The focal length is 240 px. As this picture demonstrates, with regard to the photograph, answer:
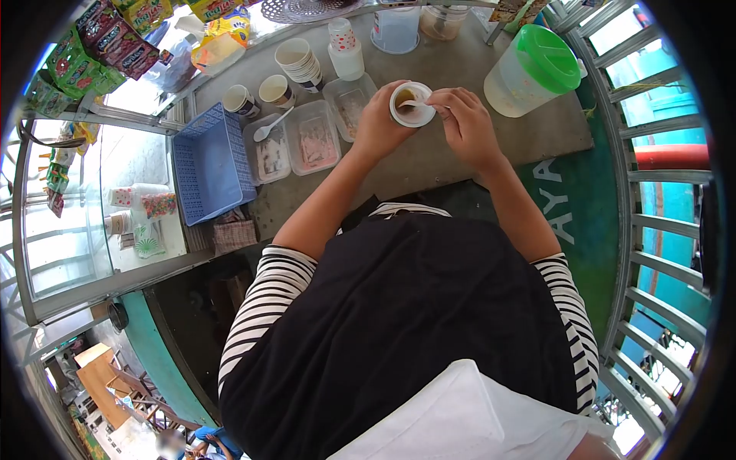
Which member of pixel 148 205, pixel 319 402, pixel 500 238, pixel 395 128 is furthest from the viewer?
pixel 148 205

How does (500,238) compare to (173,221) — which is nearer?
(500,238)

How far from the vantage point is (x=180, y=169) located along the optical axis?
20.02 inches

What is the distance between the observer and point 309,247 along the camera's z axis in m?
0.367

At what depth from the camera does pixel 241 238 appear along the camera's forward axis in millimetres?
566

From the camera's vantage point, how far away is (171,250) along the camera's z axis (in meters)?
0.515

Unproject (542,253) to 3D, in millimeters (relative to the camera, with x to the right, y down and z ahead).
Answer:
(288, 26, 286)

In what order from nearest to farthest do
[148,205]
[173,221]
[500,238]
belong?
[500,238] < [148,205] < [173,221]

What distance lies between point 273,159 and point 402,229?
44.9cm

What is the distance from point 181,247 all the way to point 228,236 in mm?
144

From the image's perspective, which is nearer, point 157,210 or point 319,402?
point 319,402

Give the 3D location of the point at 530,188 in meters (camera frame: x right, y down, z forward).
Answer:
(0.925, -0.259, 1.000)

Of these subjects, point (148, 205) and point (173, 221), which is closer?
point (148, 205)

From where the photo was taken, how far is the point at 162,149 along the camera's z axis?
0.476 metres

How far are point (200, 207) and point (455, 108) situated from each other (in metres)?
0.663

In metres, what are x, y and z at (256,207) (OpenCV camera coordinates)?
(-0.267, -0.076, 0.574)

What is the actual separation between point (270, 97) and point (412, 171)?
390 mm

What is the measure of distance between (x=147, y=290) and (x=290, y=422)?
3.480 ft

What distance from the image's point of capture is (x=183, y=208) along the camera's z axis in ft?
1.663

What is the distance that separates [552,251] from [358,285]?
0.320 meters

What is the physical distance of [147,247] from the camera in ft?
1.612

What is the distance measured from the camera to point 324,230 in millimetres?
373

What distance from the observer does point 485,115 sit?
0.776 ft
